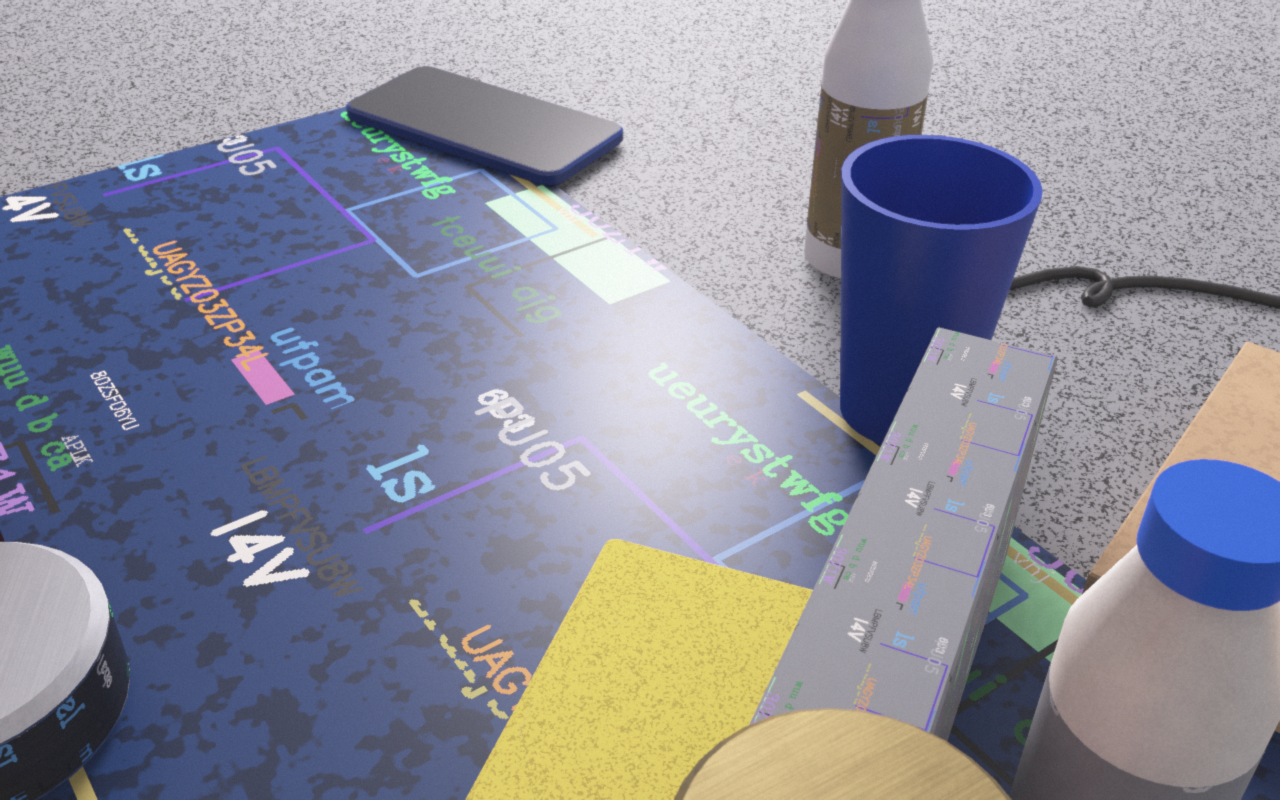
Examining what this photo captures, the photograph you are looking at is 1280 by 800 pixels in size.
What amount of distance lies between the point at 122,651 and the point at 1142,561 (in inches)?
11.36

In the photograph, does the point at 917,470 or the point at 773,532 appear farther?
the point at 773,532

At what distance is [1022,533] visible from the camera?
17.79 inches

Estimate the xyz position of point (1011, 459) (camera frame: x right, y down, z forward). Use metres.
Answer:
(0.101, 0.016, 0.349)

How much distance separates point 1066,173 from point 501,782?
47.8cm

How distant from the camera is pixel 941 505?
33.4cm

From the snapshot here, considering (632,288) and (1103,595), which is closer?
(1103,595)

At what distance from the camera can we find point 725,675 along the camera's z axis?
0.360 m

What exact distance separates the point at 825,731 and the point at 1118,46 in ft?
2.273

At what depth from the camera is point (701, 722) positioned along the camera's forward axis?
0.347 m

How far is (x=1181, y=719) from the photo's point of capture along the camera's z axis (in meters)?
0.260

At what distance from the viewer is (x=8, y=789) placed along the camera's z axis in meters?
0.348

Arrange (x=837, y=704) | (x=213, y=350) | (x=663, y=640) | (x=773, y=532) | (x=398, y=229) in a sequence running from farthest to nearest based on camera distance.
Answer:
(x=398, y=229)
(x=213, y=350)
(x=773, y=532)
(x=663, y=640)
(x=837, y=704)

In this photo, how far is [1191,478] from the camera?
0.260m

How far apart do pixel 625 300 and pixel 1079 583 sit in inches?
9.01

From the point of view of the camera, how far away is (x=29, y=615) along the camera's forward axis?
36.9 centimetres

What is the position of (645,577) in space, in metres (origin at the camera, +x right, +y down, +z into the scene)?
(0.002, 0.054, 0.389)
